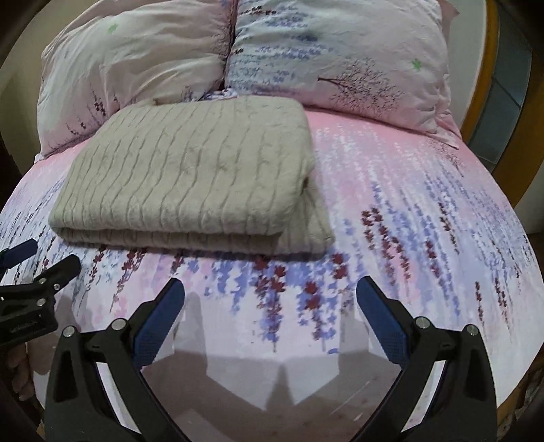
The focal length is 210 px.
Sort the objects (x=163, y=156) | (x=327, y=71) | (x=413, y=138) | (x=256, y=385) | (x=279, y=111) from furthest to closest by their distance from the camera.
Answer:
(x=413, y=138)
(x=327, y=71)
(x=279, y=111)
(x=163, y=156)
(x=256, y=385)

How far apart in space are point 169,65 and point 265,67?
0.156 meters

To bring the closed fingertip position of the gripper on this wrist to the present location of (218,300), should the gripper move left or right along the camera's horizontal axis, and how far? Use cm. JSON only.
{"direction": "left", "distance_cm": 3.2}

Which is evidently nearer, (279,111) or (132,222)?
(132,222)

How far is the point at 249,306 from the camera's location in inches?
4.42

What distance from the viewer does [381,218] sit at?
0.516 feet

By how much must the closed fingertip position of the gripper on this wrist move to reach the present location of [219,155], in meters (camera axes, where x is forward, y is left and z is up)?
(0.001, 0.035, 0.081)

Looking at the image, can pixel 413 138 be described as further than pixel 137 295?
Yes

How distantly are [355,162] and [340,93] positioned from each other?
5.52 inches

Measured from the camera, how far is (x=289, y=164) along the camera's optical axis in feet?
0.378

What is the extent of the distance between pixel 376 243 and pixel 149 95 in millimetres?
374

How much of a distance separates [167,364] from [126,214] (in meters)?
0.093

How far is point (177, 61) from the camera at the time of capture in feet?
0.769

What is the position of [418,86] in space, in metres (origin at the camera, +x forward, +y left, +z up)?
(0.221, -0.239, 0.222)

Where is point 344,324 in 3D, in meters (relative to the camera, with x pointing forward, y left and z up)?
(0.105, -0.042, -0.058)

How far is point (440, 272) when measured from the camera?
12.3 centimetres

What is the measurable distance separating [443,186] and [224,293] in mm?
273

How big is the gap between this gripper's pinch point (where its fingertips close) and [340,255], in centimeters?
4.8

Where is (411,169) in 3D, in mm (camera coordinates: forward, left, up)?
(211, -173, 66)

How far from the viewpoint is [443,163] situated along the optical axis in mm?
234

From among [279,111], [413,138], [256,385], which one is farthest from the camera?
[413,138]

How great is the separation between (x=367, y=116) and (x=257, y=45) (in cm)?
21.2

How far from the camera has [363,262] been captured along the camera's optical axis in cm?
13.2

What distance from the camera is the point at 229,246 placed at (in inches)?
4.99

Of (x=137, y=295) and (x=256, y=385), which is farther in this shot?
(x=137, y=295)

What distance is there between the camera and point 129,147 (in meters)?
0.138

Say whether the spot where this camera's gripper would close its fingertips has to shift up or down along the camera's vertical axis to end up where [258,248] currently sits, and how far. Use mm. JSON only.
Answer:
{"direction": "up", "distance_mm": 21}
